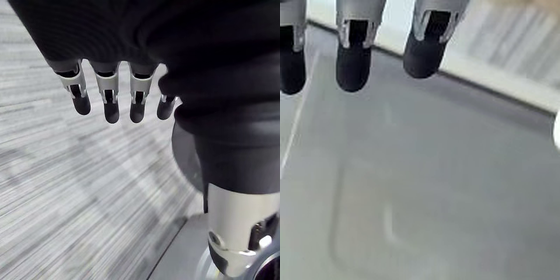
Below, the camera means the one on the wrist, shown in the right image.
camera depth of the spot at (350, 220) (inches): 18.6
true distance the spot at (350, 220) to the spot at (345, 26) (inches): 13.3
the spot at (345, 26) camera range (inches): 6.5
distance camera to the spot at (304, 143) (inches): 21.9
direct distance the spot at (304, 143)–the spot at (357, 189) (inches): 4.0
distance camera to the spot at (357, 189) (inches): 20.7
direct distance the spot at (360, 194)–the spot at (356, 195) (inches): 0.3
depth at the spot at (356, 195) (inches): 20.3
